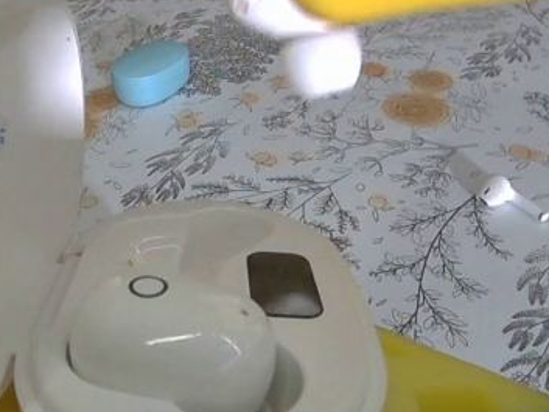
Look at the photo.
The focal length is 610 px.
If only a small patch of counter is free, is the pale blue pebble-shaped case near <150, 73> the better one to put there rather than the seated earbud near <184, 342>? No
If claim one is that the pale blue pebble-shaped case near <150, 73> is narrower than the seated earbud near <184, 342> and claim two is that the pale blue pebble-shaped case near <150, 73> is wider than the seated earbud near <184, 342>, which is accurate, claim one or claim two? Claim two
